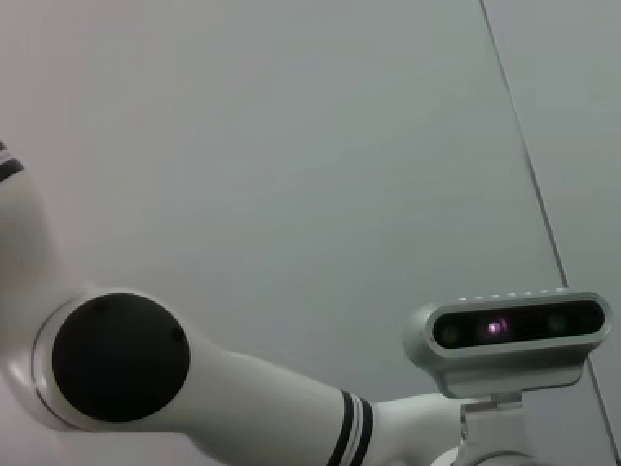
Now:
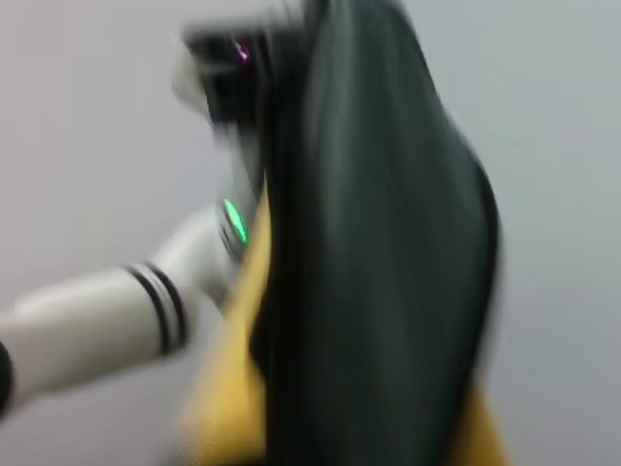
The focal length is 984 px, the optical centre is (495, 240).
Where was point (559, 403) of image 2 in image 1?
out of view
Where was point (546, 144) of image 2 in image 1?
out of view
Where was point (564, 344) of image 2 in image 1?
out of view
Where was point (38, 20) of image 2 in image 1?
out of view
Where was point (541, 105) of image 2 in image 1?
out of view
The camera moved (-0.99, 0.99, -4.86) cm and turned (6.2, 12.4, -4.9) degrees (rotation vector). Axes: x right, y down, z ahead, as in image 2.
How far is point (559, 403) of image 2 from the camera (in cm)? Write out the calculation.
In image 1: out of view, so can't triangulate
Estimated depth ≈ 83.0 cm
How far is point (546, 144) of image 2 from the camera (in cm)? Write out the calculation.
In image 1: out of view, so can't triangulate
Estimated depth ≈ 87.6 cm
